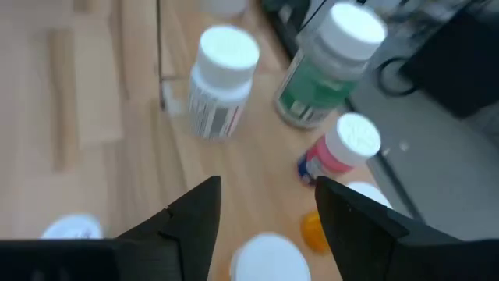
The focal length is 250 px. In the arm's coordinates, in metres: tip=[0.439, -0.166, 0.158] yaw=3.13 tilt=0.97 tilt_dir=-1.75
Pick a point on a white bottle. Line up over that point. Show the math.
White bottle: pixel (222, 71)
Spot straight below the gripper: (226, 241)
Offset right in the image ≈ -0.024 m
Offset up in the image ≈ 0.089 m
Image right, in the arm's axes = (cos(yaw), sin(yaw)) = (cos(3.13), sin(3.13)) = (-1.000, 0.012)
Image up, in the arm's axes = (-sin(yaw), cos(yaw)) = (-0.012, -1.000)
Move = offset right × image right + offset up × image up = -0.024 × (-1.000, 0.012) + 0.089 × (-0.012, -1.000) = (0.023, -0.089) m
Target = tip + move = (0.439, -0.166) + (0.023, -0.089) = (0.462, -0.255) m
Distance to move = √(0.023² + (-0.089)²) = 0.092 m
Lined up before moving (within 0.02 m)? 0.092 ≥ 0.02, so no
